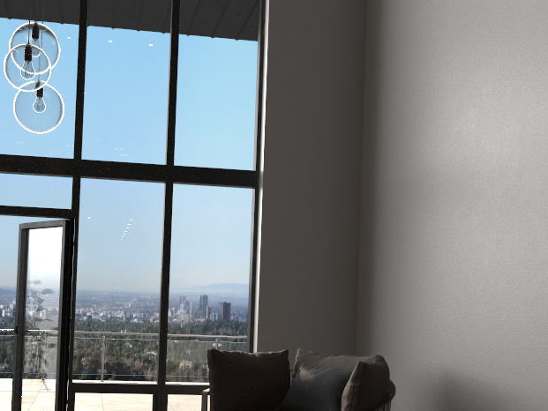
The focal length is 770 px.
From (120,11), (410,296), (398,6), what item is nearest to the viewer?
(410,296)

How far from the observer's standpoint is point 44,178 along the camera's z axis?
23.2 feet

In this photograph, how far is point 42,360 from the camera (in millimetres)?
7140

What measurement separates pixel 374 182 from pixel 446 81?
4.91 ft

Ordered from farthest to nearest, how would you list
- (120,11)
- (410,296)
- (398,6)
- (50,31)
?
(120,11)
(398,6)
(410,296)
(50,31)

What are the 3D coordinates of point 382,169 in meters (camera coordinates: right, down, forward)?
(0.95, -0.31, 6.99)

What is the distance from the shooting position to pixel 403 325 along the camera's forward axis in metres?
6.26

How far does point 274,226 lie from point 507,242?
2794 millimetres

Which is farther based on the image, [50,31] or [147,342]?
[147,342]

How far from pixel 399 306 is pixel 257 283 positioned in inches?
57.6

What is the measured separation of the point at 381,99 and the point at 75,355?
364 cm

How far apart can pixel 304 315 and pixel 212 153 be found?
5.84 ft

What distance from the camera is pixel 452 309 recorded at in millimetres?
5477

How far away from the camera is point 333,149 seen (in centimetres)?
748

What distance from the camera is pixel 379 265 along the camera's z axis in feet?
22.5

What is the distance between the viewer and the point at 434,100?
19.9 feet

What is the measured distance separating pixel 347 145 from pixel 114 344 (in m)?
2.90

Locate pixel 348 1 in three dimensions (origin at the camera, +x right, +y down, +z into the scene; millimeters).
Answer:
(694, -1932, 7688)

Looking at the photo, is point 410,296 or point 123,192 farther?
point 123,192

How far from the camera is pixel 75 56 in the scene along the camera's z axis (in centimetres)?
728

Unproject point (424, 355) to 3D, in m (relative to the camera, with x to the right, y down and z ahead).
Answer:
(1.13, 1.14, 5.83)

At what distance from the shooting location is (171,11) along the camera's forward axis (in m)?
7.50

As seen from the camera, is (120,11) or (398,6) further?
(120,11)
